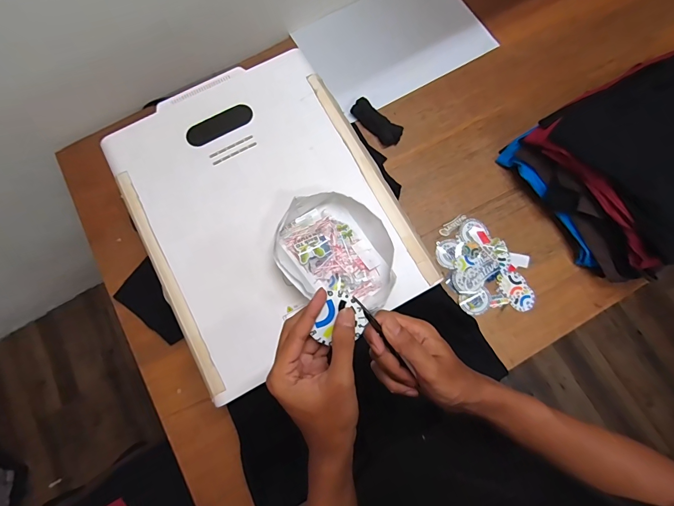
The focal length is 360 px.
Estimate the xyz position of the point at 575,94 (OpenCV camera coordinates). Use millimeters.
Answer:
(559, -371, 848)

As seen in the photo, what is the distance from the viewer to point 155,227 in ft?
1.962

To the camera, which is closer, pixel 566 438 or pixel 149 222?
pixel 566 438

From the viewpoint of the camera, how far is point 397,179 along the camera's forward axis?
791 millimetres

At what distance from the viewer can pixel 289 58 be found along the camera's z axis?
0.659 meters

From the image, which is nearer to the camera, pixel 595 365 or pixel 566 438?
pixel 566 438

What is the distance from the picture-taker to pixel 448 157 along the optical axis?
2.619 feet

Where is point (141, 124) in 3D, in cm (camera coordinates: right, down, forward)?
(-34.5, -22.7, 64.0)

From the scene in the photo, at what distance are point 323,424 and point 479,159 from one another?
684mm

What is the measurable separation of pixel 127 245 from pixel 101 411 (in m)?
0.985

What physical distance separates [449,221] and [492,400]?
46.1 centimetres

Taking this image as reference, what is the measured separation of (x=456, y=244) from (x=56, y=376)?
1.665m

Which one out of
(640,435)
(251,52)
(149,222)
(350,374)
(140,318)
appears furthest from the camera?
(640,435)

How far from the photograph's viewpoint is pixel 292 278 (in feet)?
1.721

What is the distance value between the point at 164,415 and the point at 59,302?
4.677 ft

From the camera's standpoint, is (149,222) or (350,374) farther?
(149,222)

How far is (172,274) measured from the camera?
22.87 inches

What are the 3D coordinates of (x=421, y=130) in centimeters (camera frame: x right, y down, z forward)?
(18.9, -27.6, 81.6)

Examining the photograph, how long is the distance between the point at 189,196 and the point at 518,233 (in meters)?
0.644

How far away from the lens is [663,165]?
0.628 meters

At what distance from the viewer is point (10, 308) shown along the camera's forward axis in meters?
1.572

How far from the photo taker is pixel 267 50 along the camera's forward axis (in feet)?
2.930

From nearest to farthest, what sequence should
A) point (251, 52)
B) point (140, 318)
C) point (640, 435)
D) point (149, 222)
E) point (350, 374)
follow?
point (350, 374) → point (149, 222) → point (140, 318) → point (251, 52) → point (640, 435)
